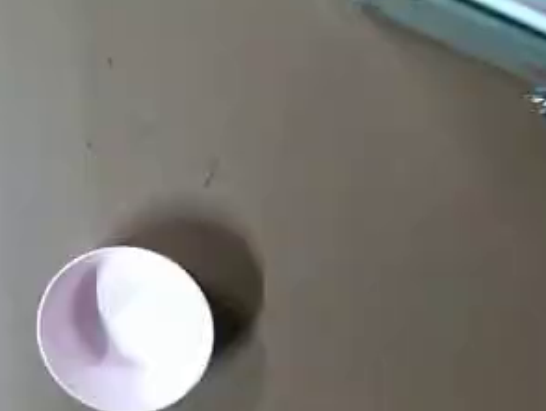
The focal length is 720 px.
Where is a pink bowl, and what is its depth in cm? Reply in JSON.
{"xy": [127, 328], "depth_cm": 52.5}
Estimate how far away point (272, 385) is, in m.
0.536
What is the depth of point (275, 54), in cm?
46.4
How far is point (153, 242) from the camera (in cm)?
50.6
